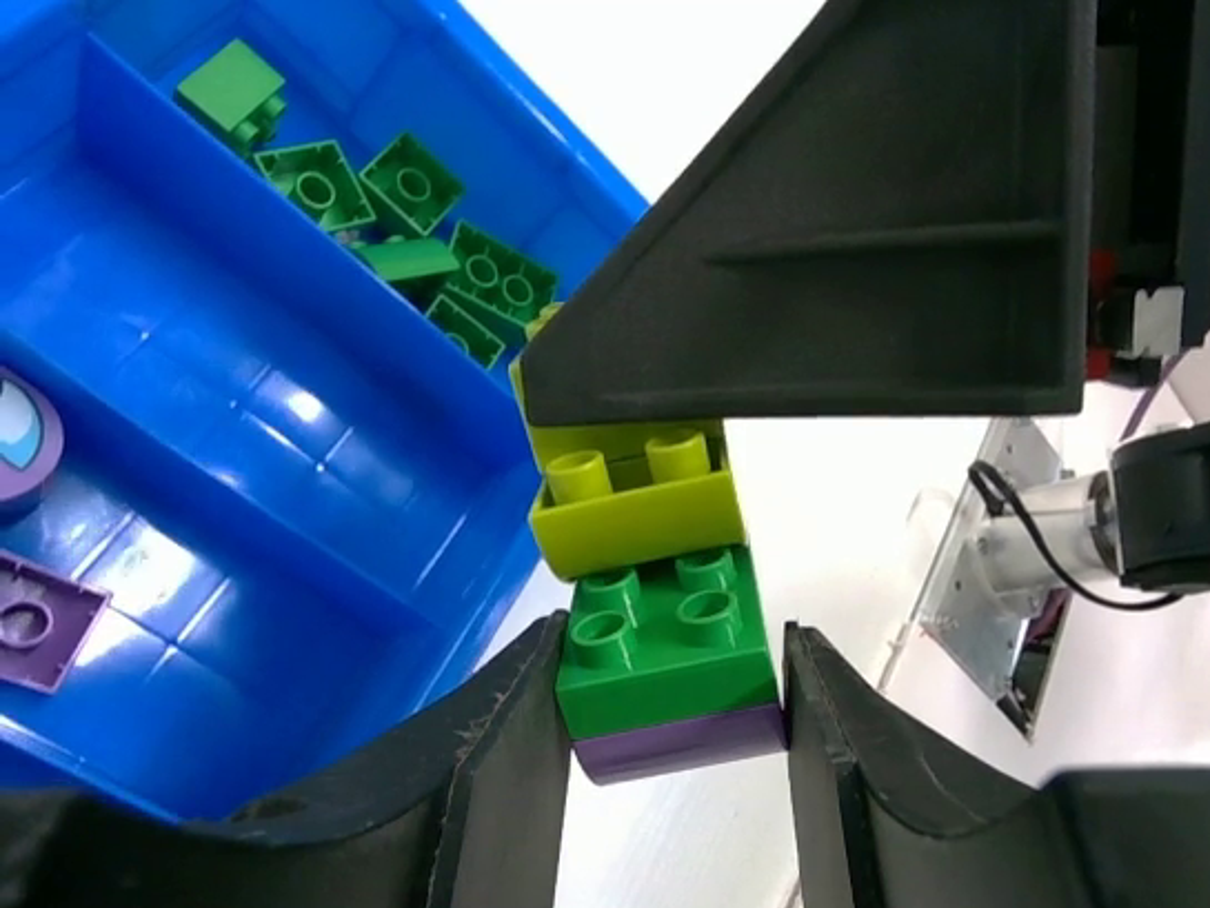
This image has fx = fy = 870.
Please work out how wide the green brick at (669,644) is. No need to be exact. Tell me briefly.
3 cm wide.
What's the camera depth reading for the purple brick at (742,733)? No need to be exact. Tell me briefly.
Depth: 13 cm.
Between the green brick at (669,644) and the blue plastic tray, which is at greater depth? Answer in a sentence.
That's the blue plastic tray.
